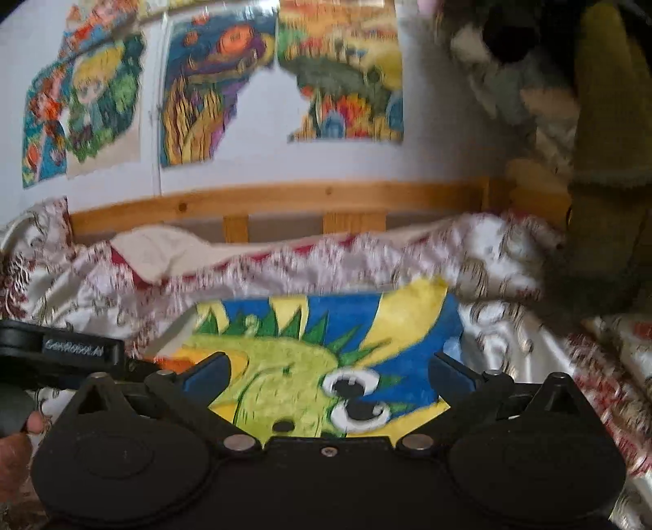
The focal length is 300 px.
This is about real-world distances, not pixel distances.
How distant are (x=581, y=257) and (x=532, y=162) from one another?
360mm

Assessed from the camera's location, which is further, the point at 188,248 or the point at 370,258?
the point at 188,248

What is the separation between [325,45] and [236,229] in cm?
43.4

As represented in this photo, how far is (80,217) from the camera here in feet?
1.716

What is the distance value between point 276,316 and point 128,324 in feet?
0.885

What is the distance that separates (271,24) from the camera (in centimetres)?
47.5

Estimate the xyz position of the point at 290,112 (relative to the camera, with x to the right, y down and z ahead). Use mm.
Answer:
(-80, -343, 550)

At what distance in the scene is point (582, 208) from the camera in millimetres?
193

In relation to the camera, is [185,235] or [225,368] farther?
[185,235]

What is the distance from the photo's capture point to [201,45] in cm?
47.8

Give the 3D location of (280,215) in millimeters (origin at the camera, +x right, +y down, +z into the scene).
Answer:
(-93, -121, 554)

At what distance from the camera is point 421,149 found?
1.909 feet

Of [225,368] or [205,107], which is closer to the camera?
[225,368]

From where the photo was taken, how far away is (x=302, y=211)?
0.553 meters

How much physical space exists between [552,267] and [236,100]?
2.037ft

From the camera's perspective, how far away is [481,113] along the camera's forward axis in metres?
0.548

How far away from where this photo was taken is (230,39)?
1.577ft
